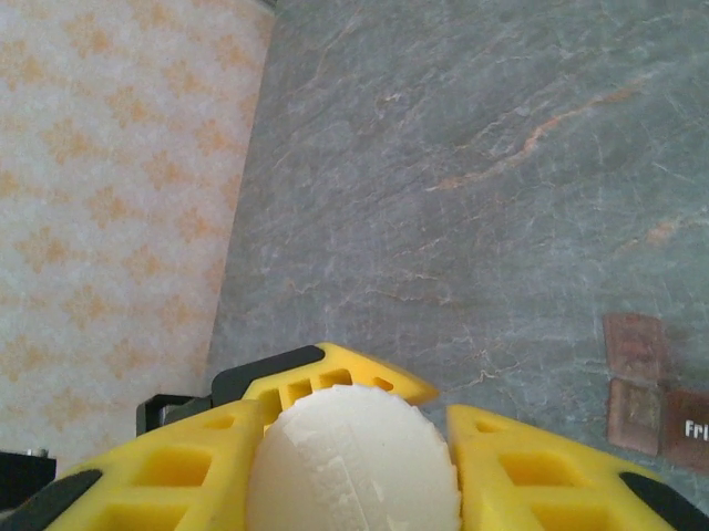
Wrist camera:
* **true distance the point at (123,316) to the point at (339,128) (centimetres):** 41.7
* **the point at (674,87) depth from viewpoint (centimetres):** 26.7
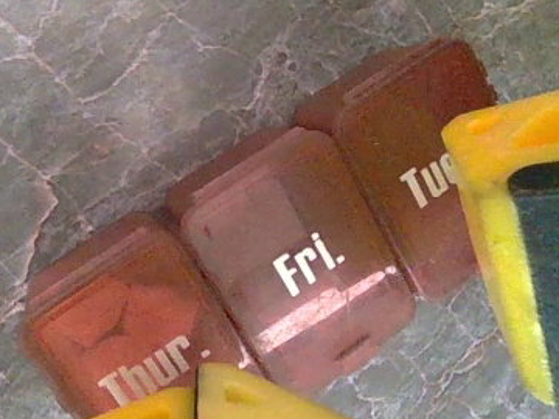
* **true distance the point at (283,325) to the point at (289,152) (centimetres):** 2.7
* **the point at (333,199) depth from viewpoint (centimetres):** 9.9
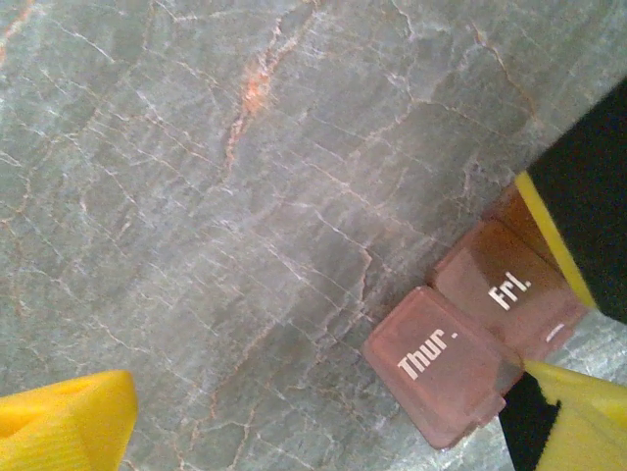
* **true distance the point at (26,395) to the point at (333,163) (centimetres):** 10.9
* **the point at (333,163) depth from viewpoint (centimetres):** 14.2
